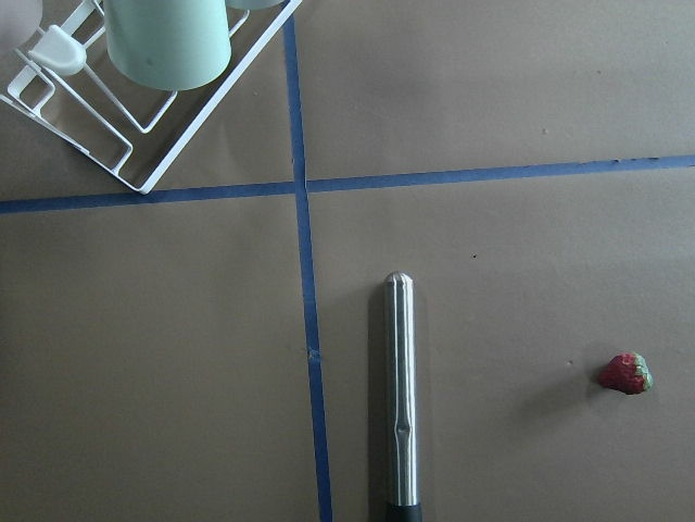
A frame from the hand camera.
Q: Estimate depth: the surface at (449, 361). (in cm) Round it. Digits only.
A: 40
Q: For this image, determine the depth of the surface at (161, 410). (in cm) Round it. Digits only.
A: 38
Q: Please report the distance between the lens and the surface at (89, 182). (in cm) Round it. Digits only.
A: 39
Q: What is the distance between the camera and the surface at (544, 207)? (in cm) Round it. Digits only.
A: 41
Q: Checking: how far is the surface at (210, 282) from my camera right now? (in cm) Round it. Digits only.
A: 39
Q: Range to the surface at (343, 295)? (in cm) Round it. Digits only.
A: 40
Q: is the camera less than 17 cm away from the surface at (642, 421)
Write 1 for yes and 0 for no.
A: 0
